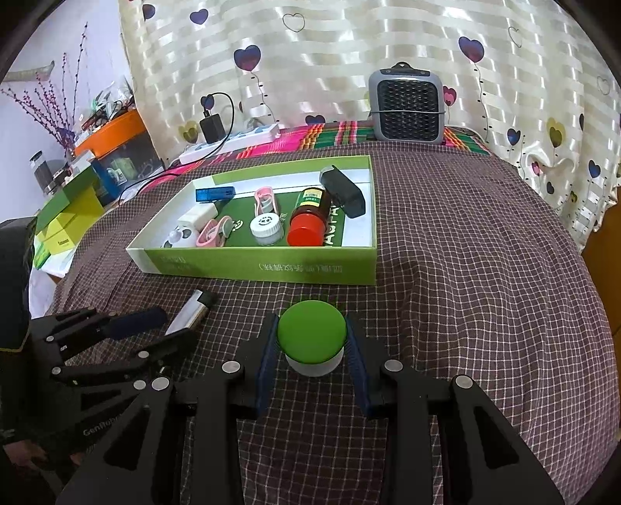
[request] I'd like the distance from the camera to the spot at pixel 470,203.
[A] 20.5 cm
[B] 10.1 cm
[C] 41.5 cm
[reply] [A] 20.5 cm
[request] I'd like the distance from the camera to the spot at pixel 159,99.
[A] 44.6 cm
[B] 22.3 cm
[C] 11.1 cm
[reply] [A] 44.6 cm
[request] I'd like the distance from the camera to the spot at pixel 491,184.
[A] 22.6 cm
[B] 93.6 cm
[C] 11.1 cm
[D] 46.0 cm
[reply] [A] 22.6 cm
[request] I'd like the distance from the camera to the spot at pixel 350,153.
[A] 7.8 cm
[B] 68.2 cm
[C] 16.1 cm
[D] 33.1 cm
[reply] [D] 33.1 cm
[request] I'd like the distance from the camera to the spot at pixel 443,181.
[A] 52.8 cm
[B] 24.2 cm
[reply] [B] 24.2 cm
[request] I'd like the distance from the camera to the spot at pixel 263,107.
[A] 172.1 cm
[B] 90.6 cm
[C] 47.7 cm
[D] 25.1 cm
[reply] [C] 47.7 cm
